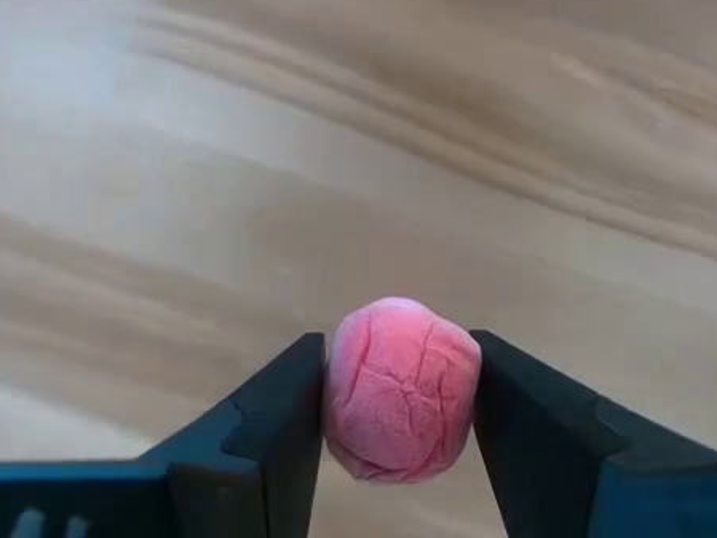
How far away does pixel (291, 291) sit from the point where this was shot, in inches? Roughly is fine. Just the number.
5
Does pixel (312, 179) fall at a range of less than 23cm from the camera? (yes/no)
Yes.
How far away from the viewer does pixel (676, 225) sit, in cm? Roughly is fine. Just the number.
12
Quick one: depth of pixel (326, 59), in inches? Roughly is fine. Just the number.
5
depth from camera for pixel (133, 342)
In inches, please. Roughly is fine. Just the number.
6
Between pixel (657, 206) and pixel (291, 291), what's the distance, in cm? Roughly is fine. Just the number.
9
